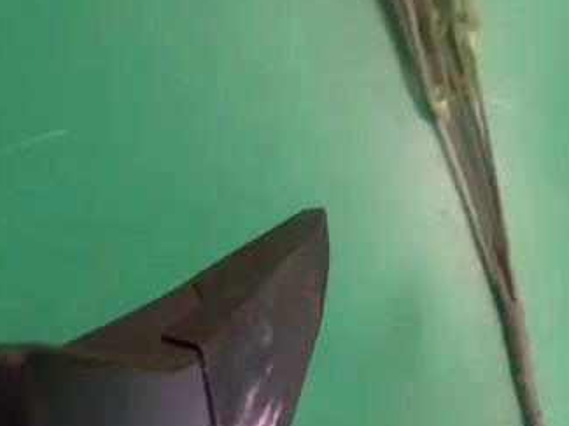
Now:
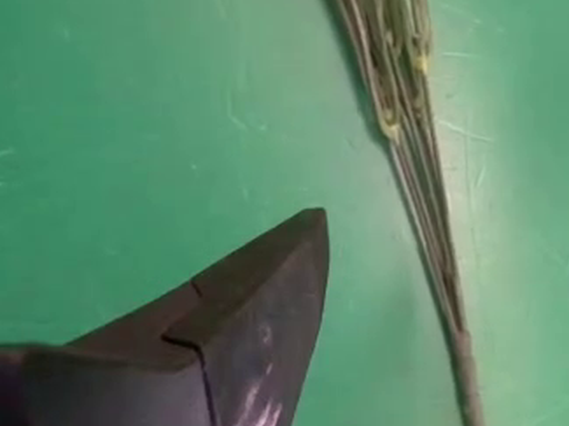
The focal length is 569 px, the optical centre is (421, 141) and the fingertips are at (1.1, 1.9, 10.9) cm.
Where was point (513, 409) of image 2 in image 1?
out of view
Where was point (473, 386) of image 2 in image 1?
[526, 356]
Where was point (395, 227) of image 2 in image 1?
[444, 203]
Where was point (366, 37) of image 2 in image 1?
[414, 14]
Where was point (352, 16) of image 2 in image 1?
out of view
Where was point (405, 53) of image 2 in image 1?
[451, 31]
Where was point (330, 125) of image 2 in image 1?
[378, 104]
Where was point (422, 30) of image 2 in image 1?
[468, 7]
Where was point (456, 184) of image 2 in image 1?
[503, 161]
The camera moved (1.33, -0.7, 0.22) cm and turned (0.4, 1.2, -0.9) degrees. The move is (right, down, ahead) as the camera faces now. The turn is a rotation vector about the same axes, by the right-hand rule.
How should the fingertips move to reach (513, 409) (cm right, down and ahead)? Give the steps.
In image 1: out of view, so can't triangulate
Estimated depth ≈ 19.4 cm
Right of the camera = (x - centre x) × depth / focal length = (513 - 421) × 19.4 / 569 = 3.1 cm
Down from the camera = (y - centre y) × depth / focal length = (409 - 141) × 19.4 / 569 = 9.1 cm
From the fingertips = (right, down, depth) - fingertips = (3.1, 9.1, 19.4) - (1.1, 1.9, 10.9) = (2.0, 7.2, 8.5) cm
Between the fingers? no
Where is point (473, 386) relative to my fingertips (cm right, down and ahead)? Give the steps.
In image 1: (526, 356)
Lens distortion: small
Corrected for the turn = (526, 356) rotated by (-0.4, -1.2, 0.9) degrees = (511, 361)
Disparity in x = 511 - 473 = 38 px
Pixels from centre = 511 - 421 = 90 px
Depth = (focal length × move right - pixels from centre × move ahead) / disparity = (569 × 1.33 - 90 × 0.22) / 38 = (756.77 - 19.8) / 38 = 736.97 / 38 = 19.4 cm
Right of the camera = (x - centre x) × depth / focal length = (473 - 421) × 19.4 / 569 = 1.8 cm
Down from the camera = (y - centre y) × depth / focal length = (386 - 141) × 19.4 / 569 = 8.4 cm
From the fingertips = (right, down, depth) - fingertips = (1.8, 8.4, 19.4) - (1.1, 1.9, 10.9) = (0.7, 6.5, 8.5) cm
Between the fingers? no
